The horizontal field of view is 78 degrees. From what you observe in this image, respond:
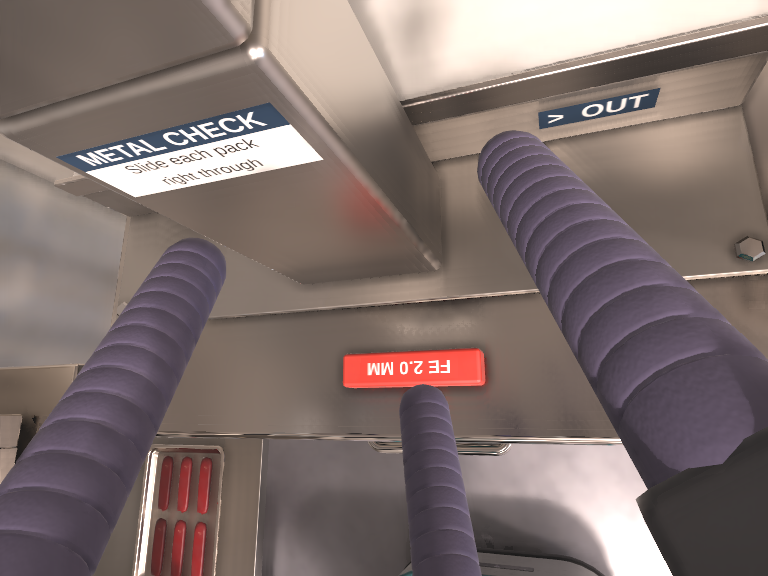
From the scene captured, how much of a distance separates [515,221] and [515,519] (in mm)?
1189

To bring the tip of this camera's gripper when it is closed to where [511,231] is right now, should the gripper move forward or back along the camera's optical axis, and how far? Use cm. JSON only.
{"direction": "back", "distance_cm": 5.3}

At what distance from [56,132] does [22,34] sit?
0.051 meters

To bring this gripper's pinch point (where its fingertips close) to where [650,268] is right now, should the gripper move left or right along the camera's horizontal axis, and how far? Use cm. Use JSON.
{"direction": "right", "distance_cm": 3.6}

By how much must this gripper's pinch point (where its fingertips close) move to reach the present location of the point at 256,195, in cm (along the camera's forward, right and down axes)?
(8.3, -5.8, -4.2)

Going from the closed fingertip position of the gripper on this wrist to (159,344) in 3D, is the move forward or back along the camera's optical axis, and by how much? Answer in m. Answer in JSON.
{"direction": "back", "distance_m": 0.049}

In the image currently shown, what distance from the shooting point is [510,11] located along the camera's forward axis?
307mm

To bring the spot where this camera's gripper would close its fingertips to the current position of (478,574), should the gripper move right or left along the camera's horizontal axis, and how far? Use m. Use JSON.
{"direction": "right", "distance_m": 0.025}

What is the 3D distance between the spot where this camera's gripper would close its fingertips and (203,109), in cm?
8.5

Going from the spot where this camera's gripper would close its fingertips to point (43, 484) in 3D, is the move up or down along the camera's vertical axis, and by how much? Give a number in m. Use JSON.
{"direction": "down", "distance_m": 0.029}

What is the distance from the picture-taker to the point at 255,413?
0.380 metres

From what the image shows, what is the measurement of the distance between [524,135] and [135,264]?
444 mm

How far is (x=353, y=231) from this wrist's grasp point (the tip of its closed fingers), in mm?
132

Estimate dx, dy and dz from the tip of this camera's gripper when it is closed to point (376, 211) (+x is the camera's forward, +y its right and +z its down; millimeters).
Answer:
(102, -1, -37)

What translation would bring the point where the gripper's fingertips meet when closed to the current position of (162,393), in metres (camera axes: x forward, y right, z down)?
(-0.052, -0.039, 0.022)

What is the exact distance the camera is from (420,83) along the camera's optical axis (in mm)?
318

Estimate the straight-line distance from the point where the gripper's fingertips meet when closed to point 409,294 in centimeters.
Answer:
21.3

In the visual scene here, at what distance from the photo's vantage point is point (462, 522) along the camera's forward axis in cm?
12.1

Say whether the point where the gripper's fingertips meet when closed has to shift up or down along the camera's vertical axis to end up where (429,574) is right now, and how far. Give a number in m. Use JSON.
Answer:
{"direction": "down", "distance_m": 0.070}

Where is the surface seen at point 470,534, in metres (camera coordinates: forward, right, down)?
(0.121, 0.022, 0.063)
